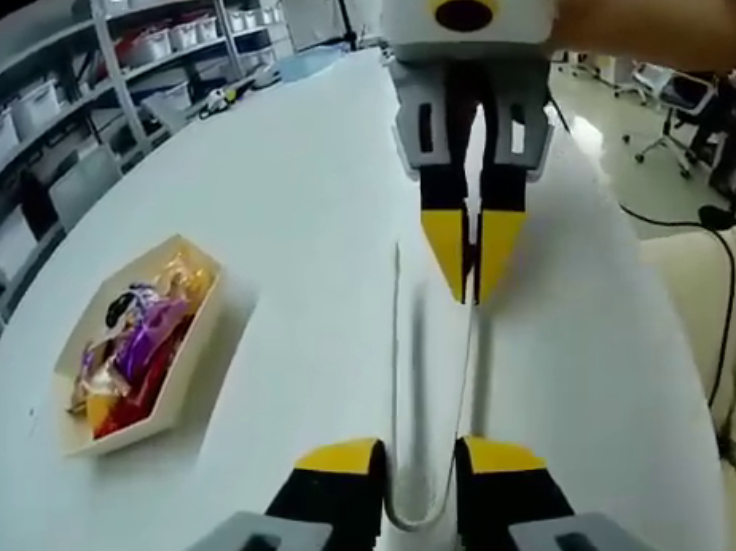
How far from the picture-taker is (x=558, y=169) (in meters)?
0.26

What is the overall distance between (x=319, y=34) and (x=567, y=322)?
14.858 ft

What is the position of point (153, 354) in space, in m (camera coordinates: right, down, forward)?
(-0.141, 0.048, 0.182)

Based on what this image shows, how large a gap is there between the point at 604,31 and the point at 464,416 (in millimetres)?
260

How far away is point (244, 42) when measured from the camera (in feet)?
9.68

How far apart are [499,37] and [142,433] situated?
270 millimetres

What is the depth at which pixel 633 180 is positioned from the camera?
1402 mm

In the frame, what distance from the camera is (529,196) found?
0.24 metres

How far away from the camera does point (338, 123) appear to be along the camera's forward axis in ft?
1.60

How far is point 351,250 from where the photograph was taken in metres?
0.24

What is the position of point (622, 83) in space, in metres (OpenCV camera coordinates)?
(2.737, -2.253, 2.507)

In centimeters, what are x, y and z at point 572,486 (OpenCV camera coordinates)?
(8.1, 8.7, 9.8)

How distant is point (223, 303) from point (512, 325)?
0.658ft

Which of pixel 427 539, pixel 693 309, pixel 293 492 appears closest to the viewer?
pixel 293 492

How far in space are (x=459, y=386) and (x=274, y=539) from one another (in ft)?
0.39

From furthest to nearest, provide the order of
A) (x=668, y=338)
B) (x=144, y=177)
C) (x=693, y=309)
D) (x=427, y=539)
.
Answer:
1. (x=144, y=177)
2. (x=693, y=309)
3. (x=668, y=338)
4. (x=427, y=539)

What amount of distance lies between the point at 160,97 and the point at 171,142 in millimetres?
1335

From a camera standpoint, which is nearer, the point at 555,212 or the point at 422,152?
the point at 422,152

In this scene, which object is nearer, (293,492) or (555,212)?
(293,492)

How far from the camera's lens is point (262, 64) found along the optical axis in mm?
1169

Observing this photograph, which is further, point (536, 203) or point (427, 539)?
point (536, 203)

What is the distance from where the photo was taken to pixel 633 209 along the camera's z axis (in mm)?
1247

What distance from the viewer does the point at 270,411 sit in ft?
0.54
